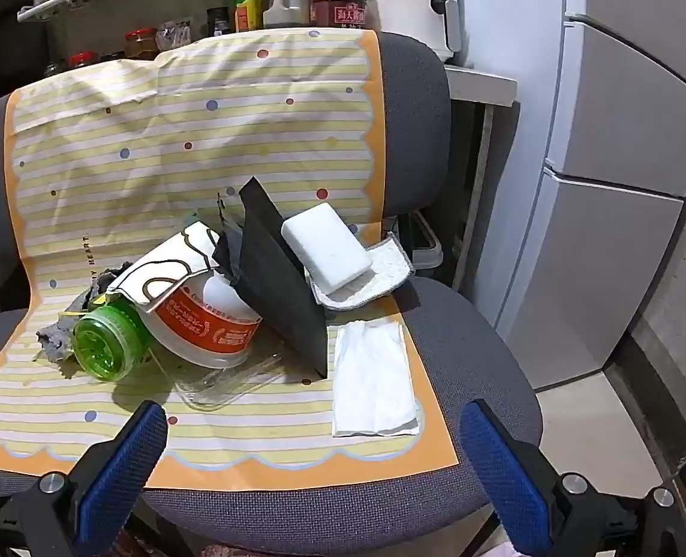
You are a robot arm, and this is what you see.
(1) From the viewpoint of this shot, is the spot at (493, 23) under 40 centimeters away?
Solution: no
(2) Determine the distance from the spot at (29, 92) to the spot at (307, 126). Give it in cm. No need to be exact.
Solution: 45 centimeters
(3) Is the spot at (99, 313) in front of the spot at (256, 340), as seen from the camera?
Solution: yes
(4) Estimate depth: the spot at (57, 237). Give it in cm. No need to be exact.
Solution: 42 centimeters
